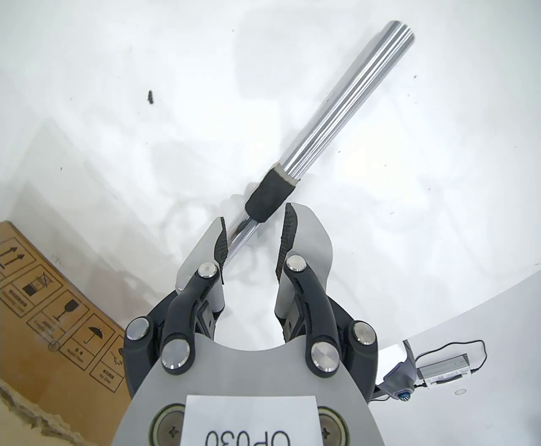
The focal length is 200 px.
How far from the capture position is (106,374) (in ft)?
0.613

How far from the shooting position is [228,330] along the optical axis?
19.8 centimetres

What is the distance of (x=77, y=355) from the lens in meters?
0.177

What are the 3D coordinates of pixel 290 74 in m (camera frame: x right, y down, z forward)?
(0.016, -0.079, 0.112)

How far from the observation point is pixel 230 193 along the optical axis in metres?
0.145

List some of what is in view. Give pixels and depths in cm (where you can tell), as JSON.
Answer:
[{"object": "black band", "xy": [268, 196]}, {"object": "desk", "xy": [127, 83], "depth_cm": 12.6}, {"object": "shiny rod", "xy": [338, 97], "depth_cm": 11.0}]

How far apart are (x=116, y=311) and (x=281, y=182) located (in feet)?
0.759

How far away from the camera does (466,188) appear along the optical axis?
121 mm

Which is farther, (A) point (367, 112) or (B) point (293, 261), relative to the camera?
(A) point (367, 112)

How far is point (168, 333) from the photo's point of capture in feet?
0.204

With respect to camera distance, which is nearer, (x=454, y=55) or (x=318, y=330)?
(x=318, y=330)

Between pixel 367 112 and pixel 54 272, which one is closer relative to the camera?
pixel 367 112

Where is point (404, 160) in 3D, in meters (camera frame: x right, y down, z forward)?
(0.088, -0.034, 0.121)

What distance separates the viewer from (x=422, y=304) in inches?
6.22

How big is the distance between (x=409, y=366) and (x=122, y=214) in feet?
3.114

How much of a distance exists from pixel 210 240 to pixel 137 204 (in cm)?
9.4

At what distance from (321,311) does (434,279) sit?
0.463 feet

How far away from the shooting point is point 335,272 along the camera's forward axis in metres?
0.157
